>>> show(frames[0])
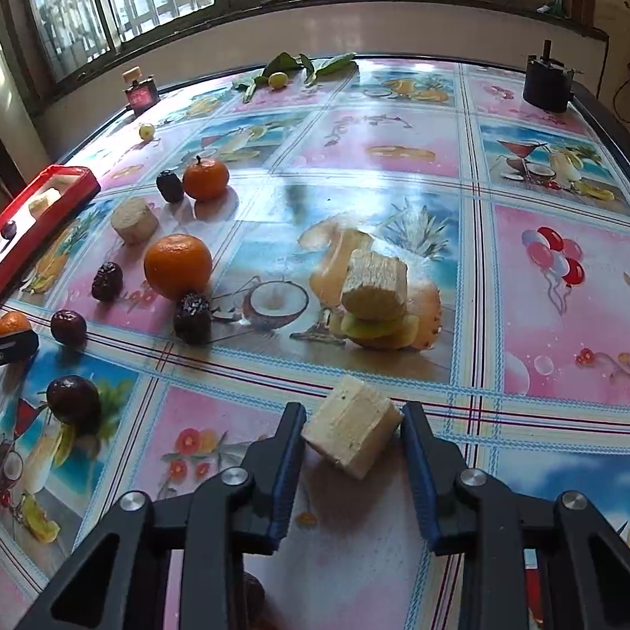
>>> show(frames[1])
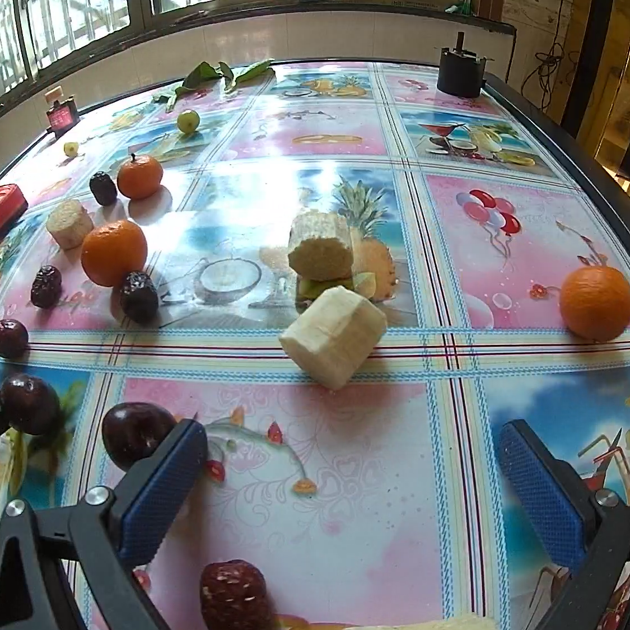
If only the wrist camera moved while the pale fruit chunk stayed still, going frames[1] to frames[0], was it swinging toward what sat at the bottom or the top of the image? the top
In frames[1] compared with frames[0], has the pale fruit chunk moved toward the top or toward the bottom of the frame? toward the top
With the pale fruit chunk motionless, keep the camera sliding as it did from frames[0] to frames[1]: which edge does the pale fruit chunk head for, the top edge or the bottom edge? the top edge
